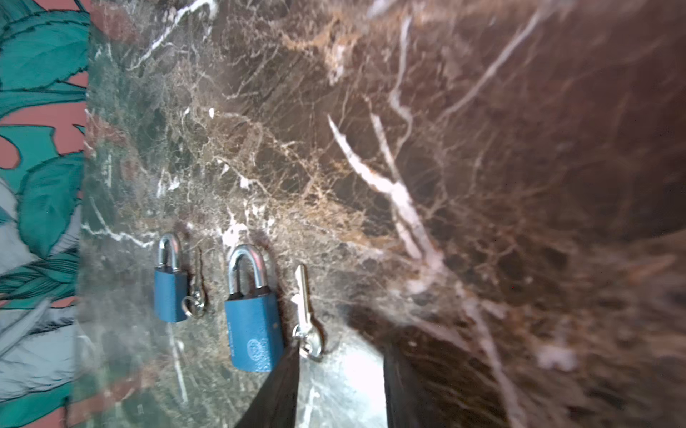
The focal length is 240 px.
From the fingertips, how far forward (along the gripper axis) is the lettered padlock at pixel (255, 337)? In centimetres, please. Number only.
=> 2.4
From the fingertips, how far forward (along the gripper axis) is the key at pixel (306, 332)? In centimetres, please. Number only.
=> 2.3
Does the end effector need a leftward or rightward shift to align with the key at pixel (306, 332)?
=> left
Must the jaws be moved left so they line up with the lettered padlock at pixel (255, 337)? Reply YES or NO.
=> YES.
